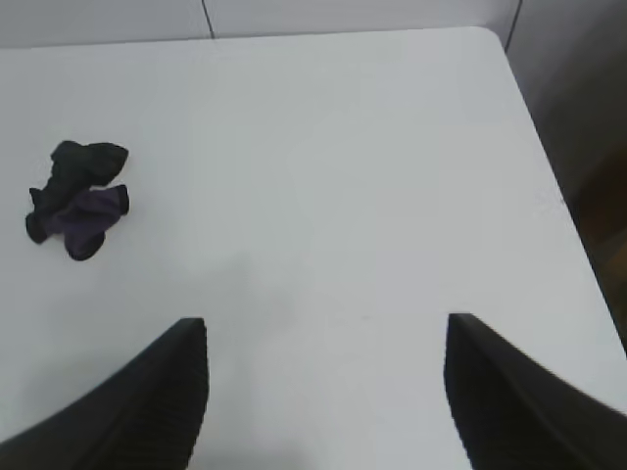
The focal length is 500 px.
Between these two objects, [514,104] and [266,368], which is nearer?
[266,368]

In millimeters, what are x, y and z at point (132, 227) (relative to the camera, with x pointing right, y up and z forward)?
(-167, -3, 459)

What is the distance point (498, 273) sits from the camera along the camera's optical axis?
41.7 cm

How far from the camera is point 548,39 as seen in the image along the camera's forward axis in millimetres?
642

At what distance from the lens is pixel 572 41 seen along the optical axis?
0.645 meters

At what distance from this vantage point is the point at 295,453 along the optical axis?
33.5 centimetres

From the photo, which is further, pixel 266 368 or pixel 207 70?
pixel 207 70

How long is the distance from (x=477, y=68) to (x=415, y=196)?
0.708ft

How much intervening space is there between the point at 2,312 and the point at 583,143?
2.636 feet

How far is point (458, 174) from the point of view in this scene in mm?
485

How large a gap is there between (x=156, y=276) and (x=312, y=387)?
0.538 ft

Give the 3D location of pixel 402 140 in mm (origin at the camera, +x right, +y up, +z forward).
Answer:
(88, 86, 516)

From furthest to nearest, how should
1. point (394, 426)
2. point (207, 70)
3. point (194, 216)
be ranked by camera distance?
point (207, 70), point (194, 216), point (394, 426)

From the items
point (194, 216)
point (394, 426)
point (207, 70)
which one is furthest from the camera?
point (207, 70)

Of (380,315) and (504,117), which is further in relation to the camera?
(504,117)

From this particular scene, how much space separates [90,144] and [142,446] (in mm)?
452

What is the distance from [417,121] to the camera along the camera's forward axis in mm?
533

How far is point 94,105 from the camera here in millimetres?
569

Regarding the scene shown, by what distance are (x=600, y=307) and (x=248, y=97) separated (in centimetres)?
40.4

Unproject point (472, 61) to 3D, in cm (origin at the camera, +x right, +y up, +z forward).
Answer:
(18.4, 19.2, 59.6)

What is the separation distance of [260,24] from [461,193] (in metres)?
0.337

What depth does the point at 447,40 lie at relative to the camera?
625 mm

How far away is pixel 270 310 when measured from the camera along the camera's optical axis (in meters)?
0.402
